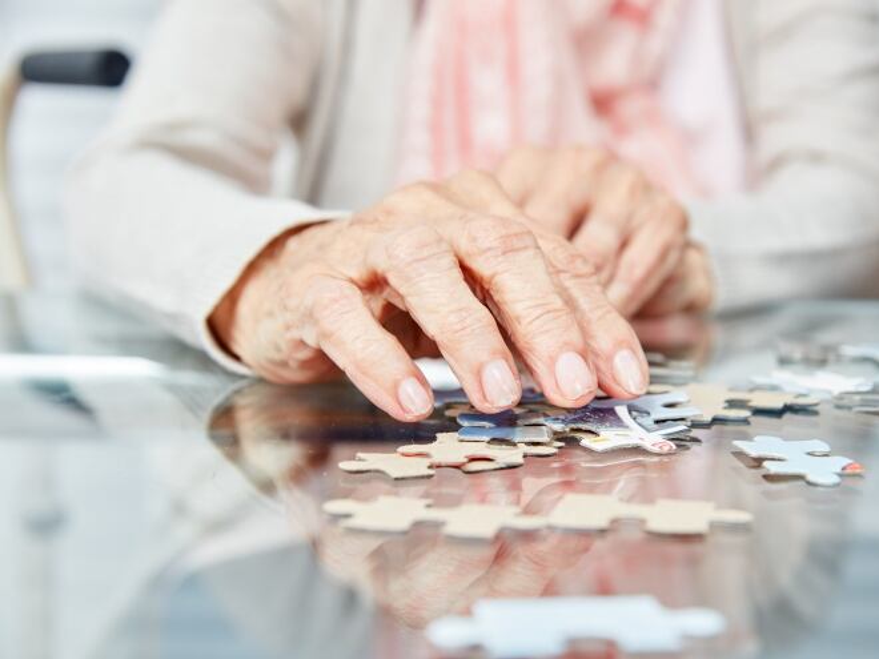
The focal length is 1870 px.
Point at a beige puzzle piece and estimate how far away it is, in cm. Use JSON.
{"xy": [422, 511], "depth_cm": 44.9}
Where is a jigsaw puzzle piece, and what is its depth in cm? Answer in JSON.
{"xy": [573, 625], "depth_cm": 38.2}
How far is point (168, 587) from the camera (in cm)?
40.7
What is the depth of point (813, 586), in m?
0.413
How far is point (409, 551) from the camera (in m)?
0.429
